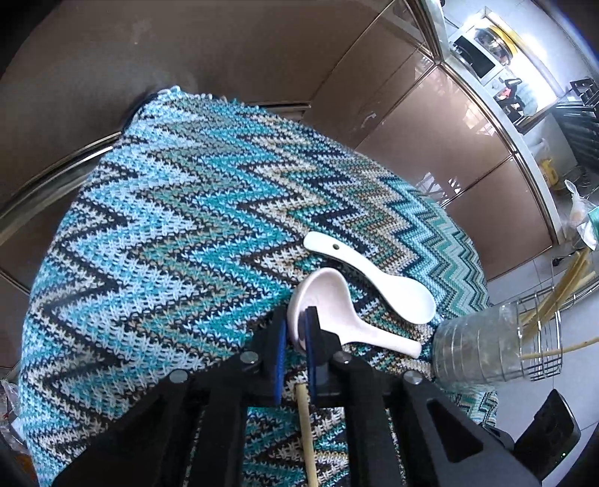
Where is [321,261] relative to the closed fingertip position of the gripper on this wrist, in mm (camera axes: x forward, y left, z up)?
(30, -18, 28)

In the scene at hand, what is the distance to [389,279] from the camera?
17.7cm

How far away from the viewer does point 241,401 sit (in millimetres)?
58

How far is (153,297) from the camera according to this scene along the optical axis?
100mm

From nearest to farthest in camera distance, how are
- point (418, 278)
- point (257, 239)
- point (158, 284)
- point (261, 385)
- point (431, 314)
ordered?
point (261, 385)
point (158, 284)
point (257, 239)
point (431, 314)
point (418, 278)

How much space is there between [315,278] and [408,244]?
0.511 ft

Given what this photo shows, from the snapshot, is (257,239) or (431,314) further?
(431,314)

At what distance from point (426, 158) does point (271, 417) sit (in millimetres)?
981

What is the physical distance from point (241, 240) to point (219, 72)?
0.206 metres

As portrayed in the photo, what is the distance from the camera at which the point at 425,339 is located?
0.183m

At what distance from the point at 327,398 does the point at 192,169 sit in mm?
156

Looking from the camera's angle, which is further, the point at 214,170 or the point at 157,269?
the point at 214,170

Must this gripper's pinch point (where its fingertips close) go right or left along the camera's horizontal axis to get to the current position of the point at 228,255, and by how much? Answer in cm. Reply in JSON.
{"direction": "left", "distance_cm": 3.9}

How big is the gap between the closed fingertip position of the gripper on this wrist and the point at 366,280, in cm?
7.1

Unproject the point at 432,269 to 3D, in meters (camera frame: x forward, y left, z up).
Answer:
(0.238, -0.161, -0.020)

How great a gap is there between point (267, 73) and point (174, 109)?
15.5 centimetres

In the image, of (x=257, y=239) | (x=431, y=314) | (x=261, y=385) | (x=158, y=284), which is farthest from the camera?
(x=431, y=314)

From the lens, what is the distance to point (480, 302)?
0.293m

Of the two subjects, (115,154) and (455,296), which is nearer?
(115,154)

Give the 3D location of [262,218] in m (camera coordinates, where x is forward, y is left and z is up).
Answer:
(0.152, 0.023, 0.023)

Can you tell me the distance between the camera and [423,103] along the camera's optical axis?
0.649 metres

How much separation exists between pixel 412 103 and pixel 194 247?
0.954 meters

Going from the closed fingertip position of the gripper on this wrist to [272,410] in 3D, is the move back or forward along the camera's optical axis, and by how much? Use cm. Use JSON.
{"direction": "back", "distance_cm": 2.7}

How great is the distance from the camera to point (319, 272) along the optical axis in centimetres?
12.2

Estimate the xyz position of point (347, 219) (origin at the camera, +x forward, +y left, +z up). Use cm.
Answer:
(19.3, -4.3, 2.8)

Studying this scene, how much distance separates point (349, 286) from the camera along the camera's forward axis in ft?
0.533

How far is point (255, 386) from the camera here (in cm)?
6.8
